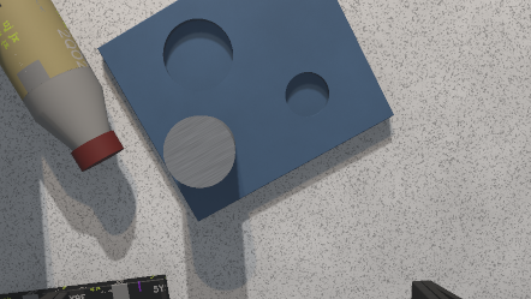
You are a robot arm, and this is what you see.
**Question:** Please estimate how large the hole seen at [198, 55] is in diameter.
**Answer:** ~1.8 inches

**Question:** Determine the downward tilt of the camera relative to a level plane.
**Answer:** ~85 degrees

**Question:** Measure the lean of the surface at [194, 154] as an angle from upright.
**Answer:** ~90 degrees

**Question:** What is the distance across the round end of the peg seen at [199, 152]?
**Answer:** ~1.6 inches

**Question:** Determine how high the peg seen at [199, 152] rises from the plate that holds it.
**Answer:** ~1.8 inches

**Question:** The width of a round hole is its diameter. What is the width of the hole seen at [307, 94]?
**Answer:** ~1.1 inches

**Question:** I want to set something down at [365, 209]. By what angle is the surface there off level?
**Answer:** ~0 degrees

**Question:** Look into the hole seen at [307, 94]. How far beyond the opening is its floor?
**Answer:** ~0.2 inches

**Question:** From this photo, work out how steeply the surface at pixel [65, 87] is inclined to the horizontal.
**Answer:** ~25 degrees

